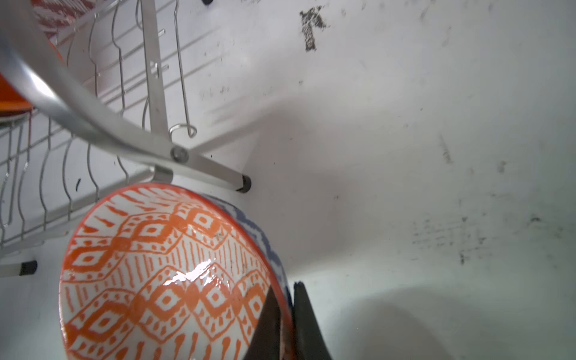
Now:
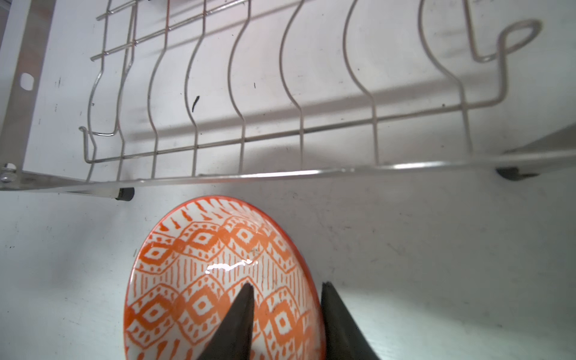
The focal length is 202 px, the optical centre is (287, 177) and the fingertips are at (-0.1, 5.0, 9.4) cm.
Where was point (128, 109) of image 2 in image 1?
[27, 200]
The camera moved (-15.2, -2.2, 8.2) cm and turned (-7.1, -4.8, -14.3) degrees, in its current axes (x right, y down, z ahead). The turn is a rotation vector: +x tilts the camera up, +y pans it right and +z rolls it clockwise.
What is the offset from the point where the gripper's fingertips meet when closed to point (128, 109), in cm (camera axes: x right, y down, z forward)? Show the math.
Same point in image 1: (27, 200)
Lens distortion: small
Corrected for the turn = (27, 200) rotated by (7.1, 4.8, 14.3) degrees = (70, 117)
Disparity in x = 70 - 128 = -58 px
Pixels from centre = 70 - 287 = -217 px
Depth = (focal length * move right - pixels from centre * move ahead) / disparity = (202 * (-15.2) - (-217) * 8.2) / (-58) = (-3070.4 - (-1779.4)) / (-58) = -1291 / (-58) = 22.3 cm
Right of the camera ≈ -17.6 cm
Down from the camera ≈ -7.0 cm
Offset = (right, down, depth) - fingertips = (-17.6, -7.0, 22.3) - (-0.1, 5.0, 9.4) = (-17.5, -12.0, 12.9) cm
Between the fingers? no
